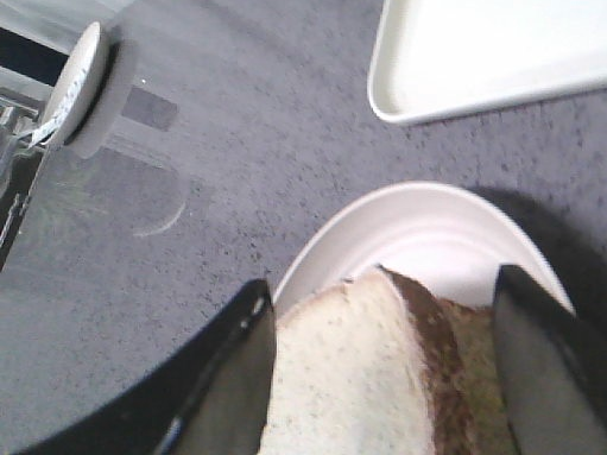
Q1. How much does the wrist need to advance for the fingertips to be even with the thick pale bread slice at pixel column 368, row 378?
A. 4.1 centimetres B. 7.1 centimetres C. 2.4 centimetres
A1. A.

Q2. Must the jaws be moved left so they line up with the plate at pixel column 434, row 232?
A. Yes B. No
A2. B.

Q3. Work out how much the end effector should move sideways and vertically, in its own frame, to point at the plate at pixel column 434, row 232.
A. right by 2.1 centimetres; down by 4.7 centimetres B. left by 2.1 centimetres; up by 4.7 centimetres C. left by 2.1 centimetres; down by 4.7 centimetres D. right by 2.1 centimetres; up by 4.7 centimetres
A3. A.

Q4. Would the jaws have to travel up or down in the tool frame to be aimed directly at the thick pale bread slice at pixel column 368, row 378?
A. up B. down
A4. B.

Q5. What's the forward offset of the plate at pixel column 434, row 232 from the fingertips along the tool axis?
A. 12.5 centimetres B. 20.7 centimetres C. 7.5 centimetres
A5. A.

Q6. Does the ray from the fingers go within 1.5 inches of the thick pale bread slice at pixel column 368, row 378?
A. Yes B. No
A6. B.

